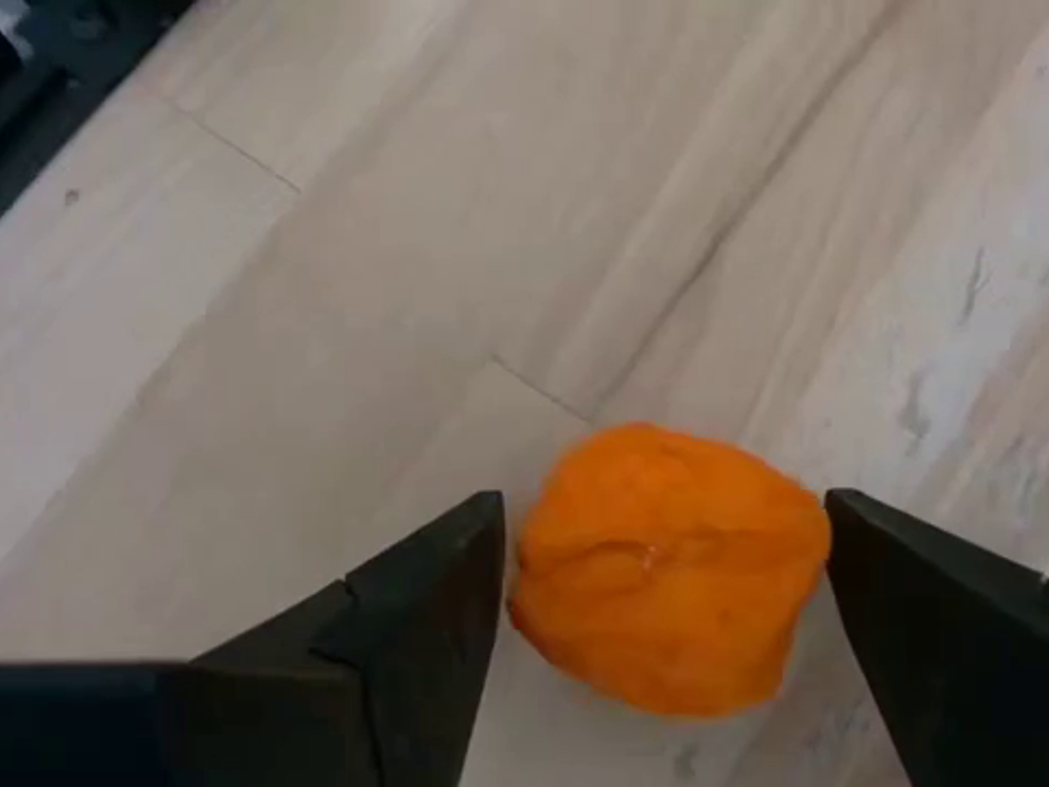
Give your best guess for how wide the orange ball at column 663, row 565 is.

Around 0.037 m across.

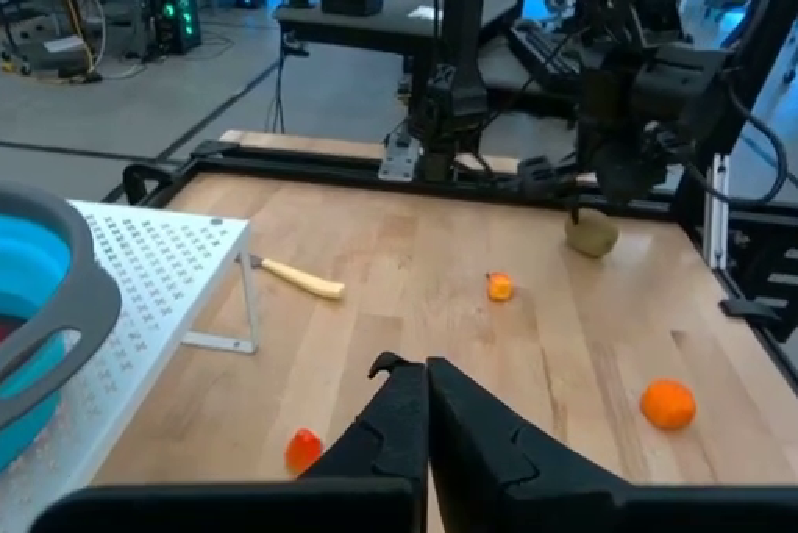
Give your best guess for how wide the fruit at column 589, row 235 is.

Around 0.065 m across.

